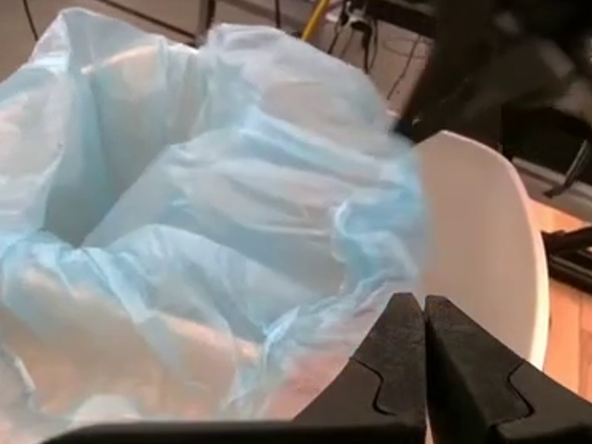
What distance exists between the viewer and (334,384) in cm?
6.7

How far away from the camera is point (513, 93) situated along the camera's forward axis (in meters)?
0.207

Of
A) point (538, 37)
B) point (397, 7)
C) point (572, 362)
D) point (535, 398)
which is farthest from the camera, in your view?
point (397, 7)

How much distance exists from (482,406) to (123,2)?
3546 millimetres

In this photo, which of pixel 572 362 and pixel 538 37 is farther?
pixel 572 362

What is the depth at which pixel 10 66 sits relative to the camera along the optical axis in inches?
98.61

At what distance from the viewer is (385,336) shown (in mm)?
82

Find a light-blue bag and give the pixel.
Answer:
(153, 212)

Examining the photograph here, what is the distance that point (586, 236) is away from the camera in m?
0.594

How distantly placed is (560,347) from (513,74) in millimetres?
459

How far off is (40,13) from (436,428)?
3.350 metres

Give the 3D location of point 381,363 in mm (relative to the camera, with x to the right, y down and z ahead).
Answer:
(12, 20, 72)

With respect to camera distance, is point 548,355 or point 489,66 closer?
point 489,66

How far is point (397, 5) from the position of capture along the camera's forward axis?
95.0 centimetres

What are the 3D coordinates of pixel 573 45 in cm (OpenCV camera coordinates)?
(11.3, -7.3, 19.6)

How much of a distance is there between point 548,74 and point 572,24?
21 mm

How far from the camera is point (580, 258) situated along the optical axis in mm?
644

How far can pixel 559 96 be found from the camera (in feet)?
0.663
